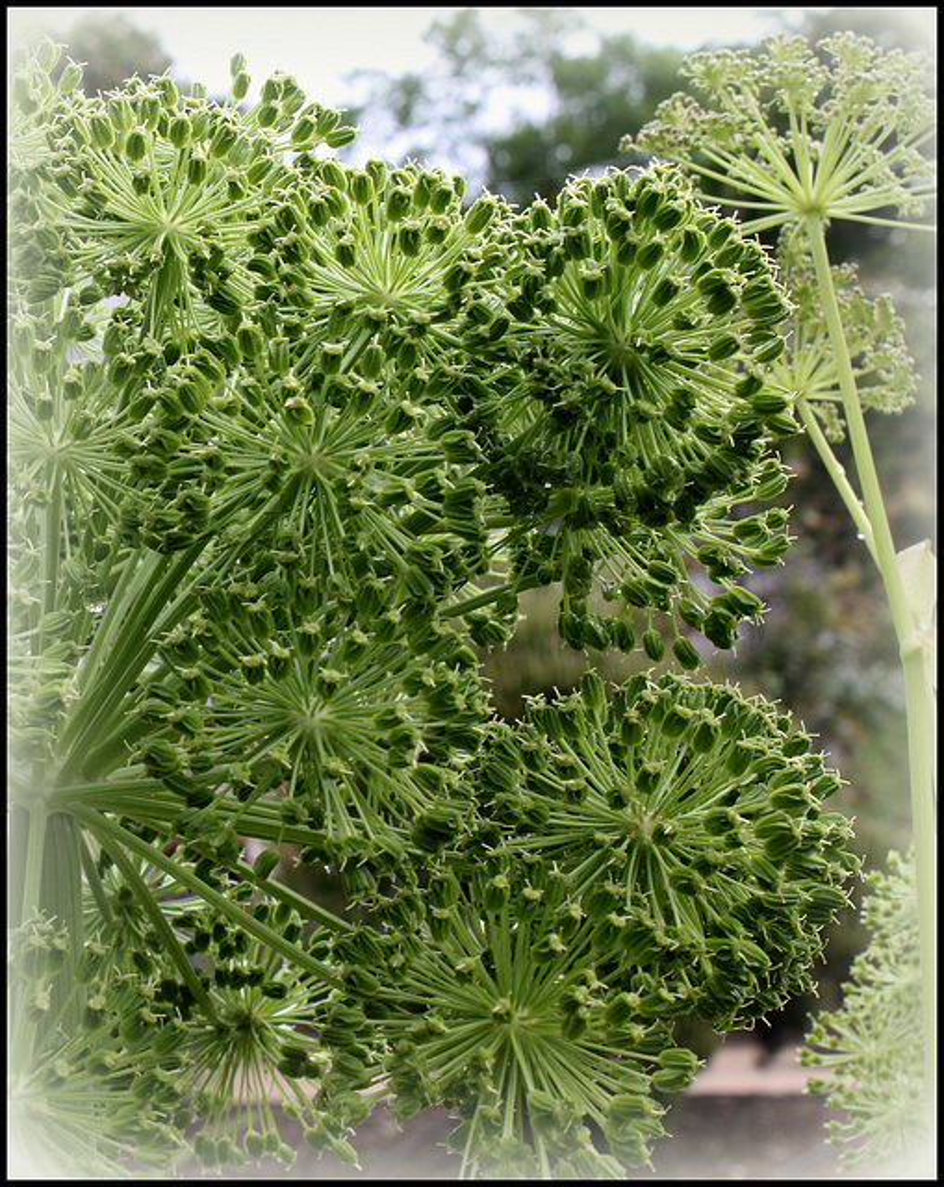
If I'm looking through this camera, how far away is pixel (403, 970)? Answer in a sentence.
=> That's 34cm.
what is distance of the spherical flower head at (642, 405) to the camera
Tell me briefly.
=> Close to 33cm.
Where along the depth axis is the light green stem segment at (911, 659), counting from the camera? Tell me briefly.
=> Roughly 44cm.
What distance is there between the light green stem segment at (911, 659) and the spherical flower head at (642, 405)? Tell me briefly.
=> Around 15cm, point to point.
